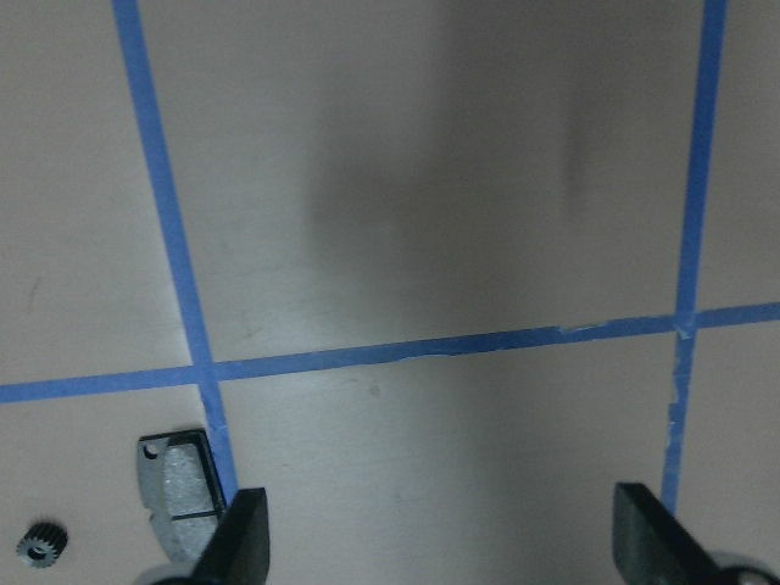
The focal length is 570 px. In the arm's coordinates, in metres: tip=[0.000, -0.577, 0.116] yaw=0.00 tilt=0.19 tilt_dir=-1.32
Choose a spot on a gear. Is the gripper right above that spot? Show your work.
Gear: pixel (44, 541)
Where the gripper would land: (407, 337)
Error right in the image ≈ -0.195 m
Error up in the image ≈ -0.105 m
Image right, in the arm's axes = (cos(yaw), sin(yaw)) = (cos(0.00), sin(0.00)) = (1.000, 0.000)
Image up, in the arm's axes = (-sin(yaw), cos(yaw)) = (0.000, 1.000)
Move = error right * image right + error up * image up = -0.195 * (1.000, 0.000) + (-0.105) * (0.000, 1.000) = (-0.195, -0.105) m
Target = tip + move = (0.000, -0.577) + (-0.195, -0.105) = (-0.195, -0.682) m
Distance to move = sqrt((-0.195)^2 + (-0.105)^2) = 0.221 m
Lined up (within 0.02 m)? 0.221 >= 0.02, so no
